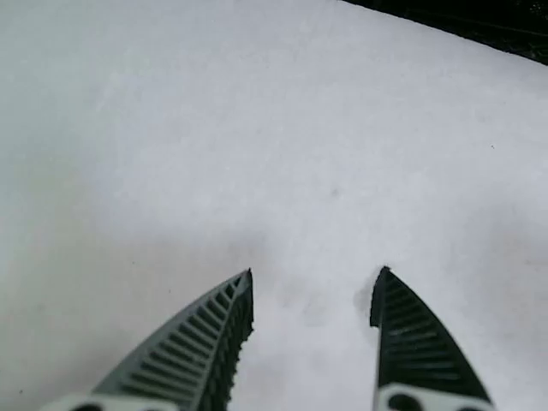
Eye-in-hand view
Operator: I'd like the distance from the camera to the spot at pixel (428, 122). Give it in inches.
Robot: That's 10in.
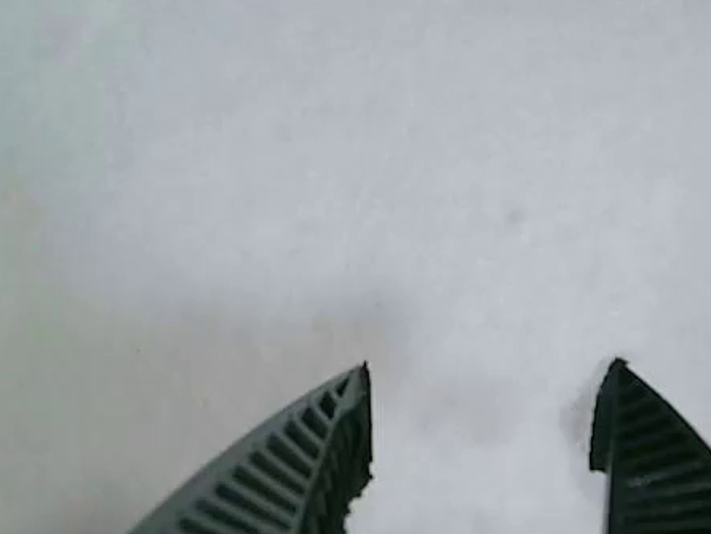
Operator: I'd like the distance from the camera to the spot at pixel (389, 248). Give it in inches.
Robot: That's 8in.
